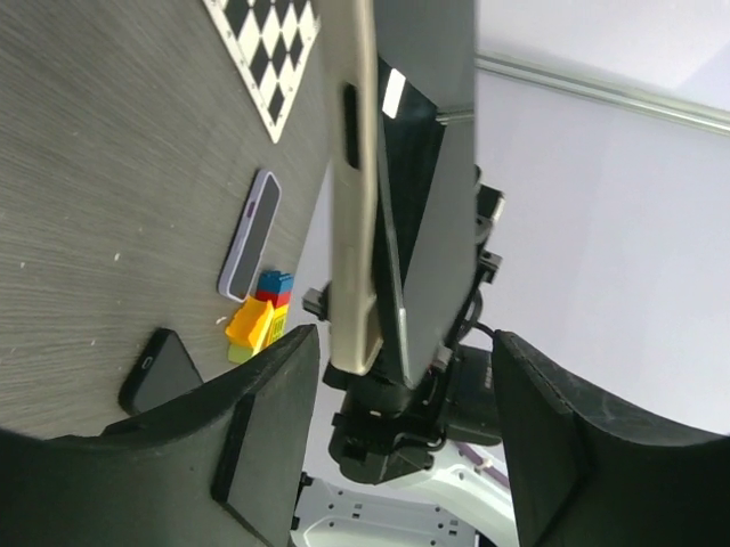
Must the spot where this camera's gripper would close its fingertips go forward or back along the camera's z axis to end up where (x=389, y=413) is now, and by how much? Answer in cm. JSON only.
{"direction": "forward", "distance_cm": 18.8}

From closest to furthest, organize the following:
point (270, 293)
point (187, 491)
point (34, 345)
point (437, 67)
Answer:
1. point (187, 491)
2. point (437, 67)
3. point (34, 345)
4. point (270, 293)

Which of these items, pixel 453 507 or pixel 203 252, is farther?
pixel 203 252

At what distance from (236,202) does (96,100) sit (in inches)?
9.55

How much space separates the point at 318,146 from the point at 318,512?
537 millimetres

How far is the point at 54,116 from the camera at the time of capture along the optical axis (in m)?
0.277

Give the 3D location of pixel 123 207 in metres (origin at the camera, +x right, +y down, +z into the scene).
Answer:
(-0.166, -0.045, 0.356)

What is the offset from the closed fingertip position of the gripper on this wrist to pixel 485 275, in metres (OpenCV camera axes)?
(0.060, -0.018, 0.138)

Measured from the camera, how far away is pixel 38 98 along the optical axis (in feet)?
0.867

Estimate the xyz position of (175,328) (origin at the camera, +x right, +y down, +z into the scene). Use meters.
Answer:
(-0.177, 0.052, 0.480)

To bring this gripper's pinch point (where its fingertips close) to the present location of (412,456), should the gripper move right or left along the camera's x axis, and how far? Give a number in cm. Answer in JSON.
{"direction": "right", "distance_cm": 2.4}

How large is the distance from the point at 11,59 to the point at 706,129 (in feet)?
3.458

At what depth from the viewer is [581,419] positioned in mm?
72

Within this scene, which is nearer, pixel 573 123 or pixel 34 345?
pixel 34 345

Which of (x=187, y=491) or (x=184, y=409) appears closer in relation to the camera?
(x=187, y=491)

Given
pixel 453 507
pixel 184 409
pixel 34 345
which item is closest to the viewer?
pixel 184 409

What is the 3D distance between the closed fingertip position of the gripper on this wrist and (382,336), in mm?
7

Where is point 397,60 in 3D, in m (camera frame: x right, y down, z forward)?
(0.007, -0.047, 0.109)

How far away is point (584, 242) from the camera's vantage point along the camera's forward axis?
0.884 m

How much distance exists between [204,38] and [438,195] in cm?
32.6

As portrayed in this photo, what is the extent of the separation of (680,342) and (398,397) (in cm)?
77.7

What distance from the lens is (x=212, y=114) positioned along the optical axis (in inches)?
17.41

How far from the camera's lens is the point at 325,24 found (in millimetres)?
99

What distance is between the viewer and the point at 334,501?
53.8 cm

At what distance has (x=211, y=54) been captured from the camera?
0.413m

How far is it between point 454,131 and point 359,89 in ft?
0.198

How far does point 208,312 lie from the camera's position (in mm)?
544
